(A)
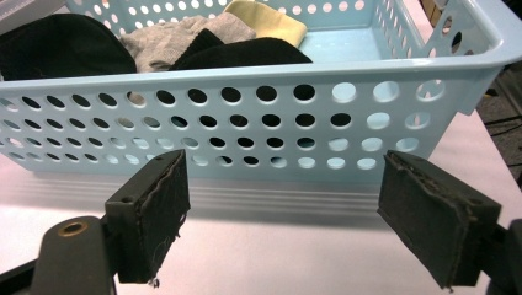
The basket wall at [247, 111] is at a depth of 12 cm.
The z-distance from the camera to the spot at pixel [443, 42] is 13 cm.
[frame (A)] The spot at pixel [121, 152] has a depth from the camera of 16 cm.
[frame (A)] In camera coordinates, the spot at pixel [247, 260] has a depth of 13 cm.
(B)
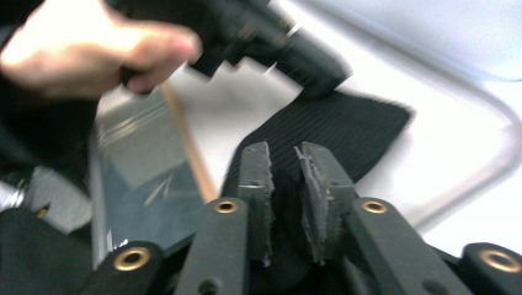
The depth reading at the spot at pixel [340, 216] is 7 cm.
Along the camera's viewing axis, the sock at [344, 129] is 16 cm out.
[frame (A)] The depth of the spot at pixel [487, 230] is 6 cm.
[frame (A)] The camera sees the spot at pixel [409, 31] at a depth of 17 cm.
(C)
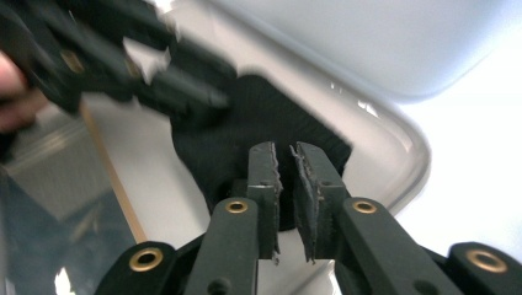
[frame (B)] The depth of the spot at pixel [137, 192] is 18 cm.
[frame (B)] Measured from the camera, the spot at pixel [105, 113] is 24 cm away.
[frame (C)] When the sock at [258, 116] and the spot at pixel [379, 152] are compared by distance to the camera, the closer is the sock at [258, 116].
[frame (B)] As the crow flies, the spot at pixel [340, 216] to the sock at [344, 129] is 9 cm.
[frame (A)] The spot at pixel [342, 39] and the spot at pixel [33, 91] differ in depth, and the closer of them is the spot at pixel [33, 91].
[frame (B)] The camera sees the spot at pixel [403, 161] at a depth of 14 cm.
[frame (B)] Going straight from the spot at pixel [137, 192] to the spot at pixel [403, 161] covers 16 cm.
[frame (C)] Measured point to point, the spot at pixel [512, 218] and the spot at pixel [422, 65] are 9 cm apart.
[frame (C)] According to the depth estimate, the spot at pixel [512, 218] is 13 cm from the camera.
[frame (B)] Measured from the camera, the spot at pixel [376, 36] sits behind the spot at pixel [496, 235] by 10 cm.
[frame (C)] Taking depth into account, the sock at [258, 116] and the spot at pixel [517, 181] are 14 cm apart.
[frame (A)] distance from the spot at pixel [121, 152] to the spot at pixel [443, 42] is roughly 18 cm
